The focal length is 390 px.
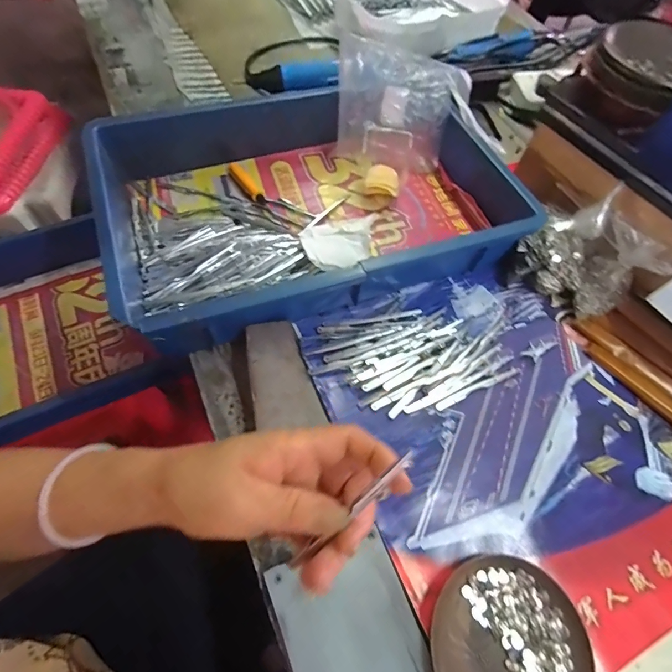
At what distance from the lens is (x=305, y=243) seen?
0.41 metres

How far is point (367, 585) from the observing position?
29.8 centimetres

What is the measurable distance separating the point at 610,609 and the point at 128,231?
575 mm

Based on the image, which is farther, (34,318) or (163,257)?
(34,318)

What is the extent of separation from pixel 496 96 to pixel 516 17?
0.48 meters

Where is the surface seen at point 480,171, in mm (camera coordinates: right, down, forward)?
(173, -196, 465)

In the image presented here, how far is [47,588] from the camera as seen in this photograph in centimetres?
39.1

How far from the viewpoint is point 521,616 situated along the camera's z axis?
28.7cm

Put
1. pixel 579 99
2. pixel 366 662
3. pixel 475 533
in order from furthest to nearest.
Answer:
pixel 579 99 > pixel 475 533 > pixel 366 662

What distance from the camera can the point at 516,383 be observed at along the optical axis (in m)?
0.40

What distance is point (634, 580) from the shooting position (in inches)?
12.52

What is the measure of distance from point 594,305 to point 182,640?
1.876ft

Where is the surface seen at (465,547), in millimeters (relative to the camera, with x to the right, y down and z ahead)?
(106, 174, 317)

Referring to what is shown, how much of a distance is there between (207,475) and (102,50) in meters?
0.76

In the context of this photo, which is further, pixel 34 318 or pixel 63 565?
pixel 34 318

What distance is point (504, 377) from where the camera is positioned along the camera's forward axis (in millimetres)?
397

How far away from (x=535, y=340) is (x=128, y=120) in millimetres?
511

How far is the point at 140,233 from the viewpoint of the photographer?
0.44 m

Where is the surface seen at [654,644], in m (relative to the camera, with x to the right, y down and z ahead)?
(0.248, 0.240, 0.299)

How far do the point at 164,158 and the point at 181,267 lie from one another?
0.20 m

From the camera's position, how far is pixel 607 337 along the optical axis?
42.4 centimetres

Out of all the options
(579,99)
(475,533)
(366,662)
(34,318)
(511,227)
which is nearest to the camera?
(366,662)
